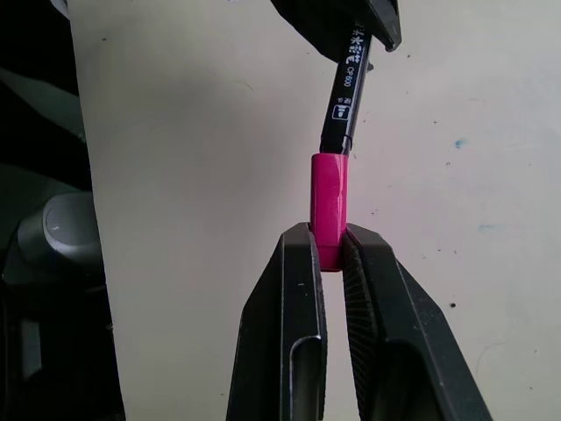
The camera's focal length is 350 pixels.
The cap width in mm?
10mm.
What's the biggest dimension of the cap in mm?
34mm.
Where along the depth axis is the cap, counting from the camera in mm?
98mm.
